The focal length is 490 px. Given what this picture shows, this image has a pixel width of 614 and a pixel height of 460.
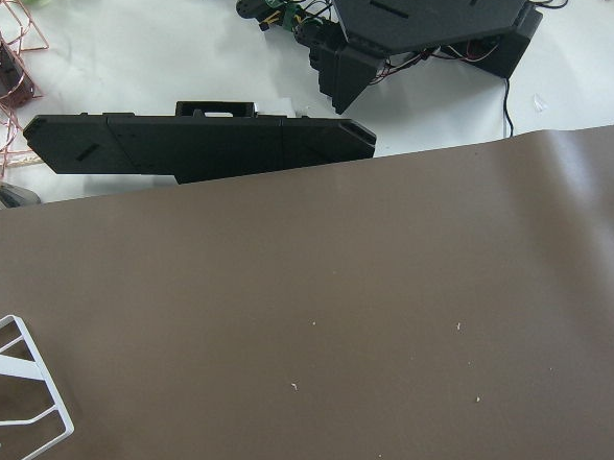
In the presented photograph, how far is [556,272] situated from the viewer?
0.517 meters

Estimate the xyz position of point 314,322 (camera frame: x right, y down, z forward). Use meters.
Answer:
(0.008, 0.095, 0.494)

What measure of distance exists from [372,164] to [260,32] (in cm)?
33.8

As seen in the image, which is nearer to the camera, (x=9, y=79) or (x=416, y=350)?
(x=416, y=350)

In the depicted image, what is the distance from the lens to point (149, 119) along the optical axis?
1.701ft

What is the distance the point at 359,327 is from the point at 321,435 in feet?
0.361

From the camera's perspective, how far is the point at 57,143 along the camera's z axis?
556 mm

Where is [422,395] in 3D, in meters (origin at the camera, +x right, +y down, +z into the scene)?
(0.112, 0.161, 0.469)

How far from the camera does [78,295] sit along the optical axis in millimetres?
500

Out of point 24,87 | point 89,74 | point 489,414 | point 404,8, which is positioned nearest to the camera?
point 489,414

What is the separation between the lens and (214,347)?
19.02 inches

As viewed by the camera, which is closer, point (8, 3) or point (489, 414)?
point (489, 414)

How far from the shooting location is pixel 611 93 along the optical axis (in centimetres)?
73.8

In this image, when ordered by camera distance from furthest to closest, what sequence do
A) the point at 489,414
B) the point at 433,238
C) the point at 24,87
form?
the point at 24,87 > the point at 433,238 > the point at 489,414

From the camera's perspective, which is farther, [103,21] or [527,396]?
[103,21]

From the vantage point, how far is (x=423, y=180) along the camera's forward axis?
554 mm

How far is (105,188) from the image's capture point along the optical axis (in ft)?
2.158

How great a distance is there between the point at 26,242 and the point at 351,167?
363 millimetres

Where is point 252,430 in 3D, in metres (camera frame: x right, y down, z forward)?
(-0.052, 0.189, 0.456)

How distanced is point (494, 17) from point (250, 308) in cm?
46.8

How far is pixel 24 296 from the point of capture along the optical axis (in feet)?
1.636

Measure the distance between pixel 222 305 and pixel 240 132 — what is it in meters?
0.187

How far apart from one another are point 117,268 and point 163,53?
0.385 metres
